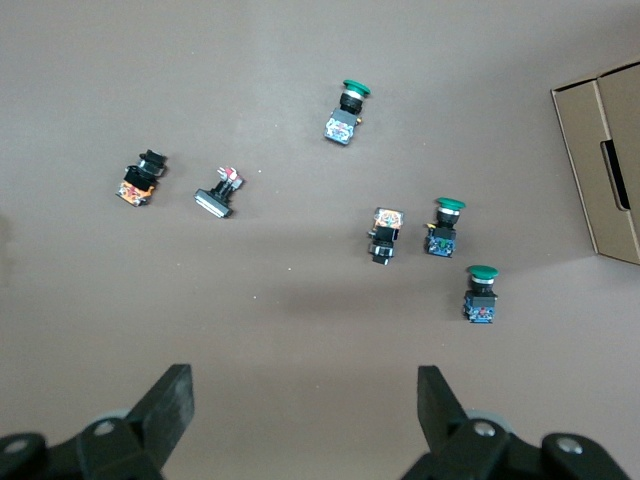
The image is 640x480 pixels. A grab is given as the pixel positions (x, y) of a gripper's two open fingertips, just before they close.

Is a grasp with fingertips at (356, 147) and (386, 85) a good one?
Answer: No

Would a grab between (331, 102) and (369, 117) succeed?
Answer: Yes

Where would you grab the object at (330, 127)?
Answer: [[328, 105], [368, 123]]

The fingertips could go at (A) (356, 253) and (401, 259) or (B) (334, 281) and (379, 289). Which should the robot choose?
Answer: A

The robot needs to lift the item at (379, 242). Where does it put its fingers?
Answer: [[361, 230], [401, 240]]

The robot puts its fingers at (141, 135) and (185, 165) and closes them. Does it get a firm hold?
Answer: No

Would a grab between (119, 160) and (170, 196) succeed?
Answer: Yes

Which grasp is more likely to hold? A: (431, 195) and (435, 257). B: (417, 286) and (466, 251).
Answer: A

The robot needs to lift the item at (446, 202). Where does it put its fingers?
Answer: [[421, 221], [459, 229]]

